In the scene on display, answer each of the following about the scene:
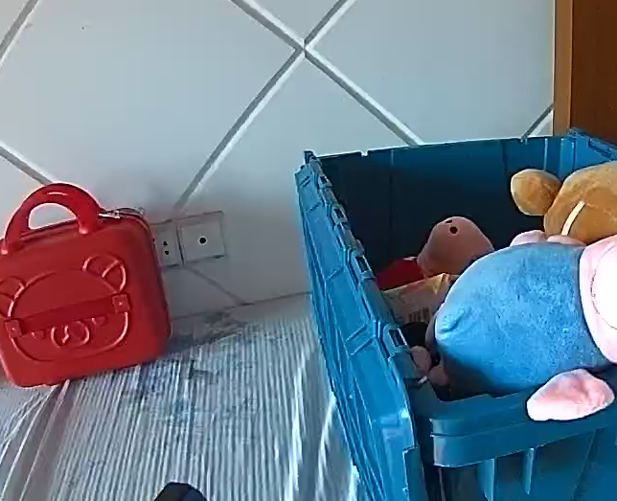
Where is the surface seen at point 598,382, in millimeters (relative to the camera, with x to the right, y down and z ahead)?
(142, 64, 259)

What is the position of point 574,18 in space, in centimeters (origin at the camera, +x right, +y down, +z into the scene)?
(41.8, -40.0, 85.4)

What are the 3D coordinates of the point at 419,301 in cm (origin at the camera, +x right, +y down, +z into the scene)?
(8.0, 3.7, 42.3)

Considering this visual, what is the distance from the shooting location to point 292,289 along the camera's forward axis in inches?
42.69

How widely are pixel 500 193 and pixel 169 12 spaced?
0.594 meters

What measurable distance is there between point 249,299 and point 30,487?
1.727 ft

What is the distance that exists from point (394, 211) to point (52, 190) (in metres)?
0.518

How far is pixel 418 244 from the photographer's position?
2.739ft

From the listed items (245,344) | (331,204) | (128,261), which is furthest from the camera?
(245,344)

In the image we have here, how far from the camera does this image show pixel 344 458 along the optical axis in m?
0.663

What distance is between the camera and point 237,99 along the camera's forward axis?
0.950 meters

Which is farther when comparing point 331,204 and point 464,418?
point 331,204

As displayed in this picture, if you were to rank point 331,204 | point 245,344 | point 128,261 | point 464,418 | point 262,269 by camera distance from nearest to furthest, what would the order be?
point 464,418, point 331,204, point 128,261, point 245,344, point 262,269

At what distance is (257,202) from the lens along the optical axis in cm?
101.7

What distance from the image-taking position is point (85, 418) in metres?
0.804

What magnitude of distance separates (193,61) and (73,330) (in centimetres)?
45.6

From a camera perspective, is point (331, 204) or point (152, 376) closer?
point (331, 204)

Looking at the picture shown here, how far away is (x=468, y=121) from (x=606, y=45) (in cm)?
28.6

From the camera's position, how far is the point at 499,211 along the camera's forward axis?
0.832m

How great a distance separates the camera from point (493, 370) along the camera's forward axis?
0.307 m

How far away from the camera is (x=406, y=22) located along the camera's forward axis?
0.939m

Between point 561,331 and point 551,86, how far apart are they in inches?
34.39

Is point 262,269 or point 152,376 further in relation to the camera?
point 262,269
